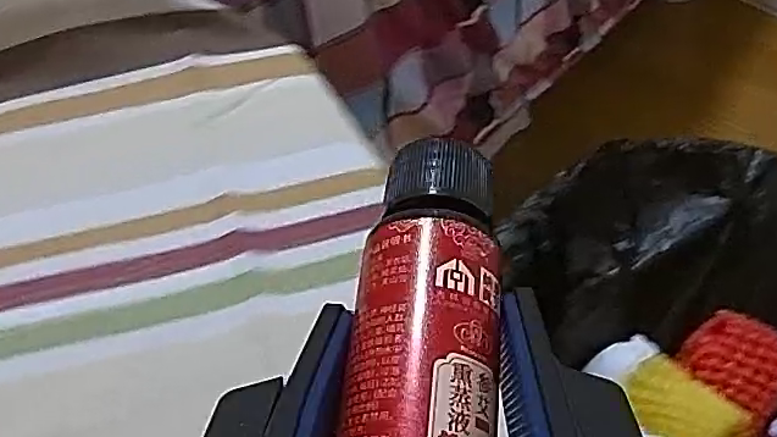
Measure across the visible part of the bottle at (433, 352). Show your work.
Real size ≈ 2.2 cm
Edges: (347, 349), (500, 356)
Apparent size = √((500 - 347)² + (356 - 349)²) = 153 px
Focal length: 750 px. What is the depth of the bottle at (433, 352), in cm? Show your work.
Distance from the camera = focal length · real size / apparent size = 750 · 2.2 / 153 = 10.8 cm
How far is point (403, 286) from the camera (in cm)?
11.0
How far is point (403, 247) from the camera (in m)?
0.12
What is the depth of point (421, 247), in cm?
11.4
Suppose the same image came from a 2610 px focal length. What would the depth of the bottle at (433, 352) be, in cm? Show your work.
Distance from the camera = focal length · real size / apparent size = 2610 · 2.2 / 153 = 37.5 cm
